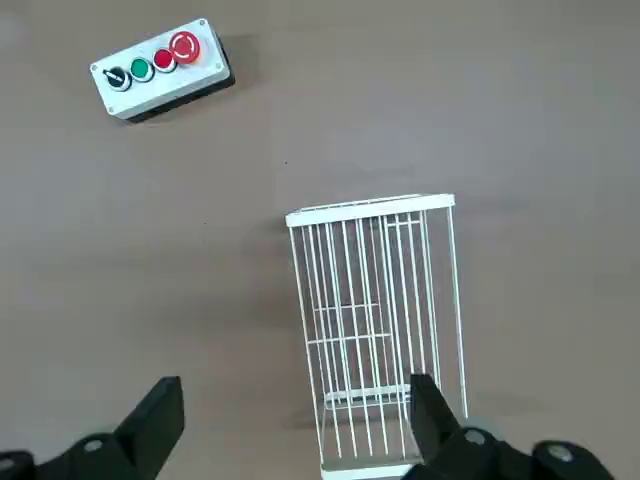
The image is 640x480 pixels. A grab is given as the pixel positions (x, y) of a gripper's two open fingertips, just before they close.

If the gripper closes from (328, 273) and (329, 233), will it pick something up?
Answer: No

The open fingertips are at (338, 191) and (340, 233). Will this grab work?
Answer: Yes

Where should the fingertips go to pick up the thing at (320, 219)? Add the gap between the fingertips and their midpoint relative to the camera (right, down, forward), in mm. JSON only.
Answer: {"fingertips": [[366, 193], [370, 224]], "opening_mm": 35, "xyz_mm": [52, -36, 429]}

